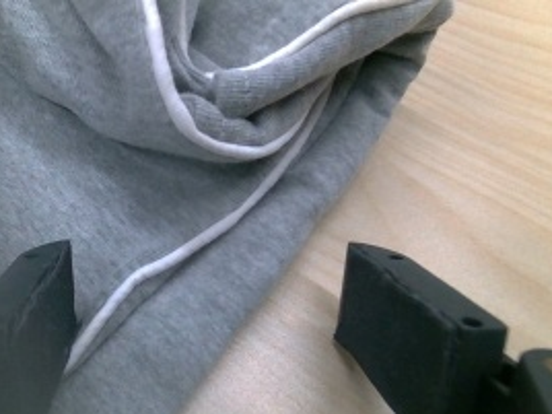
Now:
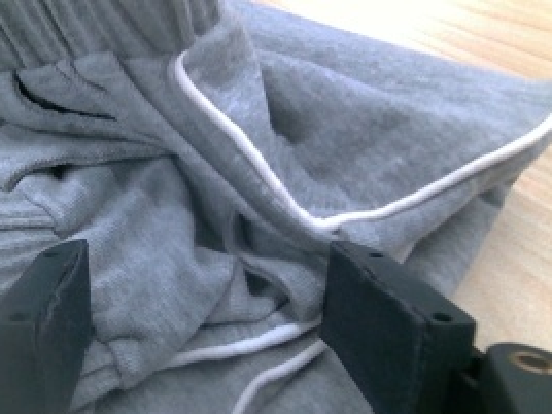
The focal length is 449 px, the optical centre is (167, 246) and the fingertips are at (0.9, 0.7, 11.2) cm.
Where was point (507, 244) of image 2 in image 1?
[395, 154]
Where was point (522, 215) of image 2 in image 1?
[409, 128]
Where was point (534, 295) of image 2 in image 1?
[417, 198]
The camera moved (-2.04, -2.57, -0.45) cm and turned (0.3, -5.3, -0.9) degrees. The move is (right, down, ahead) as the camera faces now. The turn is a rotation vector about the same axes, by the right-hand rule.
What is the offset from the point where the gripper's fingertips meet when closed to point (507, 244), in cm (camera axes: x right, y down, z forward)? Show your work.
Same point in image 1: (395, 154)
Lens distortion: small
With the camera's turn undone = (395, 154) rotated by (-0.3, 5.3, 0.9) degrees = (451, 156)
Disparity in y = 156 - 244 = -88 px
Pixels from centre = 156 - 246 = -90 px
Depth = (focal length * move down - pixels from centre * move ahead) / disparity = (449 * (-2.57) - (-90) * (-0.45)) / (-88) = (-1153.93 - 40.5) / (-88) = -1194.43 / (-88) = 13.6 cm
Right of the camera = (x - centre x) * depth / focal length = (507 - 167) * 13.6 / 449 = 10.3 cm
Down from the camera = (y - centre y) * depth / focal length = (244 - 246) * 13.6 / 449 = -0.1 cm
Offset = (right, down, depth) - fingertips = (10.3, -0.1, 13.6) - (0.9, 0.7, 11.2) = (9.4, -0.8, 2.4) cm
Would the fingertips close on that exact spot? no
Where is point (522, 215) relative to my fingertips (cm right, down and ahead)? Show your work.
Same point in image 1: (409, 128)
Lens distortion: small
With the camera's turn undone = (409, 128) rotated by (-0.3, 5.3, 0.9) degrees = (467, 128)
Disparity in y = 128 - 215 = -87 px
Pixels from centre = 128 - 246 = -118 px
Depth = (focal length * move down - pixels from centre * move ahead) / disparity = (449 * (-2.57) - (-118) * (-0.45)) / (-87) = (-1153.93 - 53.1) / (-87) = -1207.03 / (-87) = 13.9 cm
Right of the camera = (x - centre x) * depth / focal length = (522 - 167) * 13.9 / 449 = 11.0 cm
Down from the camera = (y - centre y) * depth / focal length = (215 - 246) * 13.9 / 449 = -1.0 cm
Offset = (right, down, depth) - fingertips = (11.0, -1.0, 13.9) - (0.9, 0.7, 11.2) = (10.1, -1.7, 2.7) cm
Would the fingertips close on that exact spot? no
